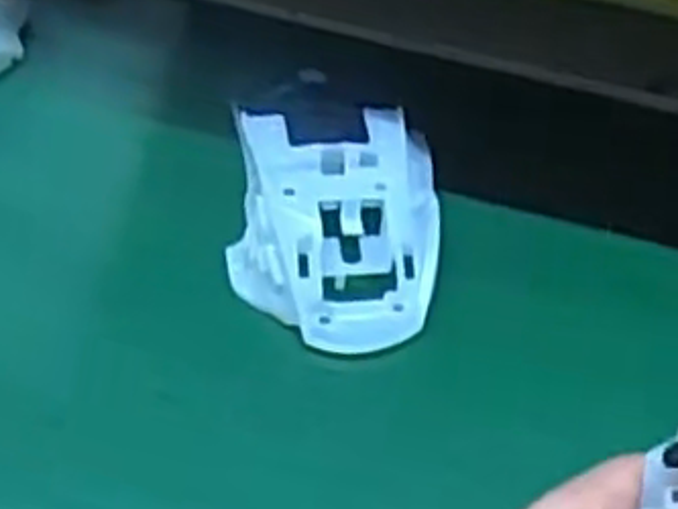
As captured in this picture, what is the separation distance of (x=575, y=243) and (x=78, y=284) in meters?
0.166

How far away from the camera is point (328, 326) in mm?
377

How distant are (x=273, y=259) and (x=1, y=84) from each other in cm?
14.0

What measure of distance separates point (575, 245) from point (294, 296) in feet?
0.334

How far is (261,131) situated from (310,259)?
46 millimetres

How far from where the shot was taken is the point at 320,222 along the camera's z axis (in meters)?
0.376

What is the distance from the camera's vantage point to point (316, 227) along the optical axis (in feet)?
1.231

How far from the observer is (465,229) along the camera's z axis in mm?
413

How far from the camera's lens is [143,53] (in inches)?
18.68

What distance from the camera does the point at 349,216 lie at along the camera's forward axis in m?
0.384

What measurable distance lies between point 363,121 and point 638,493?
6.81 inches

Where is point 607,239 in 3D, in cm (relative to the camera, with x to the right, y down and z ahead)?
(9.0, -0.5, 41.7)

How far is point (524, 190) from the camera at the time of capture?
537 millimetres

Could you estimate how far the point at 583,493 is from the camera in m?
0.258

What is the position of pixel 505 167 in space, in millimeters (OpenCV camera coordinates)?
(71, -37, 533)

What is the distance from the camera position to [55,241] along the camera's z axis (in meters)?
0.425

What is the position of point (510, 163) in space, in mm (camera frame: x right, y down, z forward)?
(73, -38, 532)
